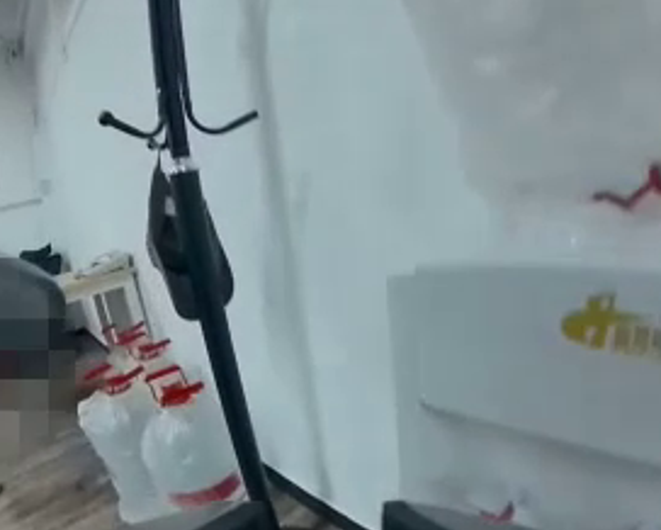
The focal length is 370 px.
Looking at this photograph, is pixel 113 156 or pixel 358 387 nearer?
pixel 358 387

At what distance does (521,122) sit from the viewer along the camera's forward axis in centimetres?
25.4

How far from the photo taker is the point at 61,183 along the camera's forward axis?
2465mm

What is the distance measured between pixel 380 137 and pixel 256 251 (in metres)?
0.42

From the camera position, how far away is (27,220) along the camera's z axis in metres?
3.15

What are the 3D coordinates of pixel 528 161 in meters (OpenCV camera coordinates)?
(0.152, -0.083, 0.266)

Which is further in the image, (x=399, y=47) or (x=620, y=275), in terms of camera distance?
(x=399, y=47)

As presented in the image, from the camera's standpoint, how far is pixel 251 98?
771 millimetres

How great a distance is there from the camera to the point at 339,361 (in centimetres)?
74.8

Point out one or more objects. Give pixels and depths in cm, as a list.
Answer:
- black coat stand [200,266]: 61.1 cm

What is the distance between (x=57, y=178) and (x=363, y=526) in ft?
10.62

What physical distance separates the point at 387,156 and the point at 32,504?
1639mm

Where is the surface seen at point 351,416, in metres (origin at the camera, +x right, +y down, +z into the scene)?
(0.047, 0.330, 0.753)

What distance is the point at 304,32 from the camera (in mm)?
635

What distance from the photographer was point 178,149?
1.903ft

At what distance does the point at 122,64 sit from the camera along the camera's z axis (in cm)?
124.3

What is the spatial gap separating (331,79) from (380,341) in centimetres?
47.5

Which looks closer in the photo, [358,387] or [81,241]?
[358,387]
